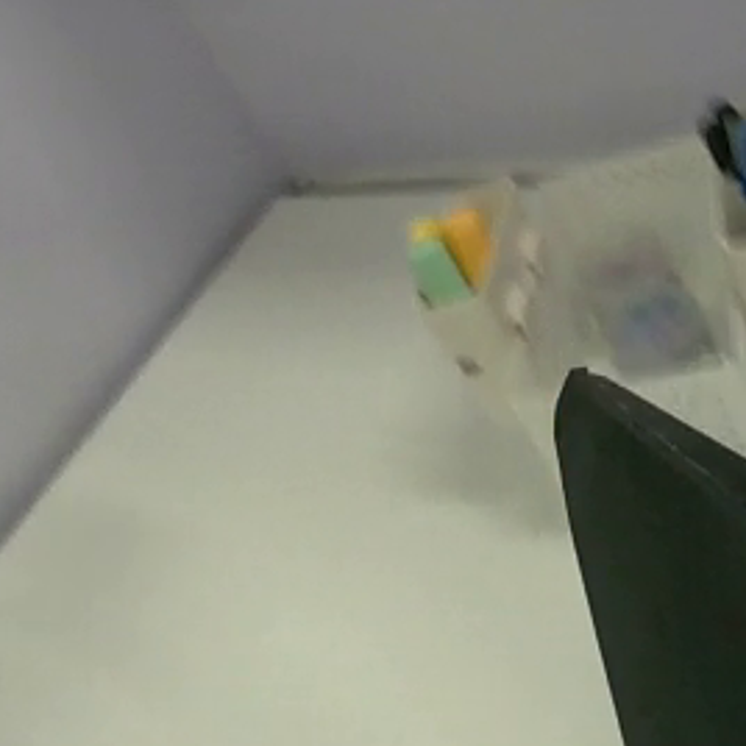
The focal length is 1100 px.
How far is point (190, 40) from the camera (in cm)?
104.7
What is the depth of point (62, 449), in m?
0.969
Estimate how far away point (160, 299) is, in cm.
103.6
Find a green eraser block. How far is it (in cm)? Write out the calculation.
Pixel: (435, 274)
Opposite edges: (418, 239), (450, 301)
Apparent span = √((450 − 418)² + (301 − 239)²) = 70 px
Physical span ≈ 4.0 cm
Depth = focal length × physical span / apparent span = 1100 × 4.0 / 70 = 62.9 cm
